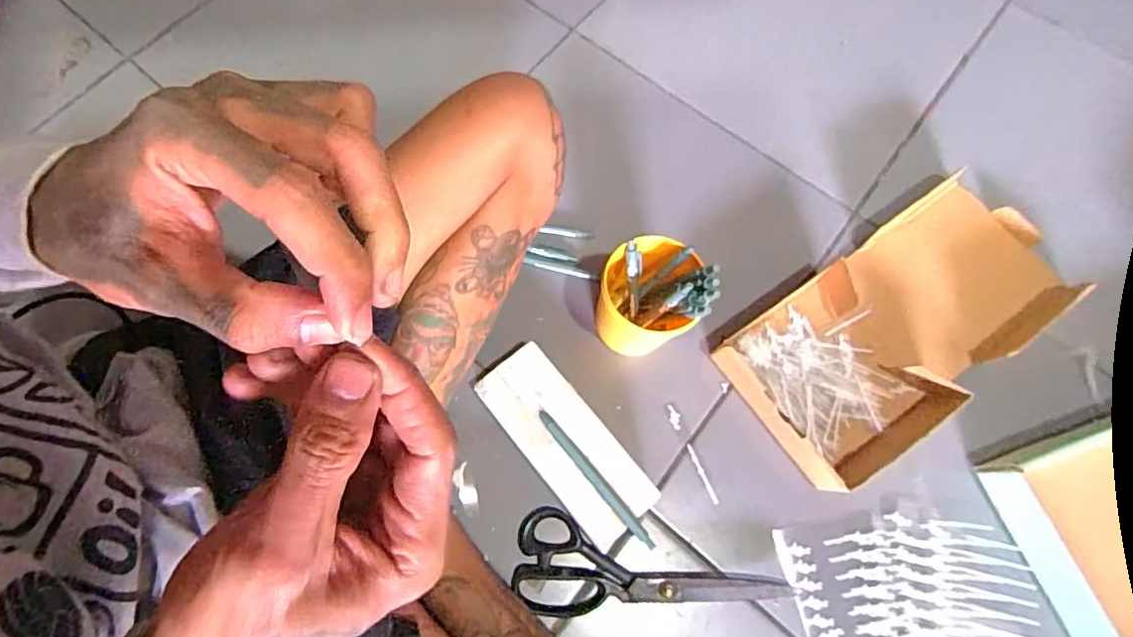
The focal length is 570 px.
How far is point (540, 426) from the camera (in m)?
0.517
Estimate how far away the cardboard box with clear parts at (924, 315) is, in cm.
56.2
